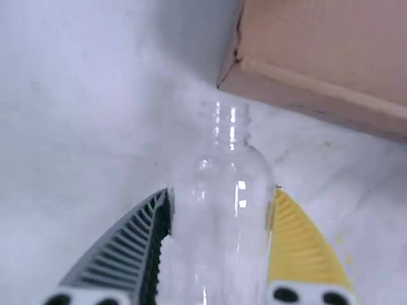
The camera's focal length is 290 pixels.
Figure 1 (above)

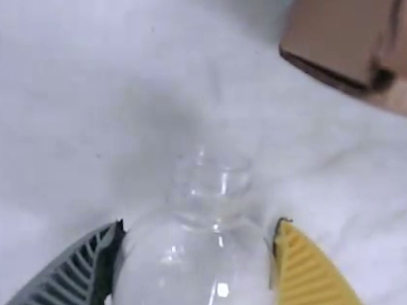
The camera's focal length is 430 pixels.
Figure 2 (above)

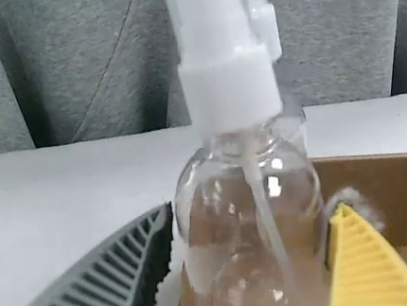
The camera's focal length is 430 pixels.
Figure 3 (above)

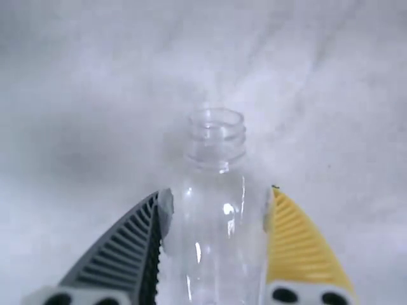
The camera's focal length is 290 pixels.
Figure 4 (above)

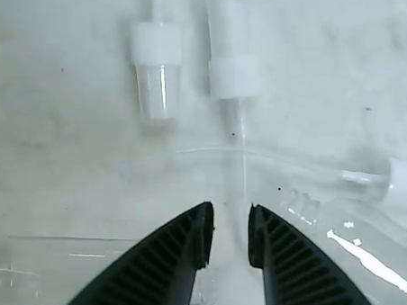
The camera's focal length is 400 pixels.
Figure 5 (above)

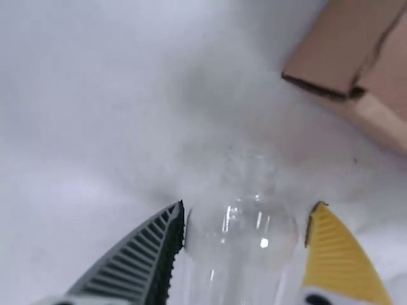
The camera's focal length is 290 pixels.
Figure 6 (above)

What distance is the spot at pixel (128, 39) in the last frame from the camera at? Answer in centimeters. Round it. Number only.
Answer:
11
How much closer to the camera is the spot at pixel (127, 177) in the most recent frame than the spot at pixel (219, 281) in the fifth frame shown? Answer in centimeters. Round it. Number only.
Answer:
7
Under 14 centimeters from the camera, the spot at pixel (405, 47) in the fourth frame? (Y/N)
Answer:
Y
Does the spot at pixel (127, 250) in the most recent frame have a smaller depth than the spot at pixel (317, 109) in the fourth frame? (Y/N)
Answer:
Y
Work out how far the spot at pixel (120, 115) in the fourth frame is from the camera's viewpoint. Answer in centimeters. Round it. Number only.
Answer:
12
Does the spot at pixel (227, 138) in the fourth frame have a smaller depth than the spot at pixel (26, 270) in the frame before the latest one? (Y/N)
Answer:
Y
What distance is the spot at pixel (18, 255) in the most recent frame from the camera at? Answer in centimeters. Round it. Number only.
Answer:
14
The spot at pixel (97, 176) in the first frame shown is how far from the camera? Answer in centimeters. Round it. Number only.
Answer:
15
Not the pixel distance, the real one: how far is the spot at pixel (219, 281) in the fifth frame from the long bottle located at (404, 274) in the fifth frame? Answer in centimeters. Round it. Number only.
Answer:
9
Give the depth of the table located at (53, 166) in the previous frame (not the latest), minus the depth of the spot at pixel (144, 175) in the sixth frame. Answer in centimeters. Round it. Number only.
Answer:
7
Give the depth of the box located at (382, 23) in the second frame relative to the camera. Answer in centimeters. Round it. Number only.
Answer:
6
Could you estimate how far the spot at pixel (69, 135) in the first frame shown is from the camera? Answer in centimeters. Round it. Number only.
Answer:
15
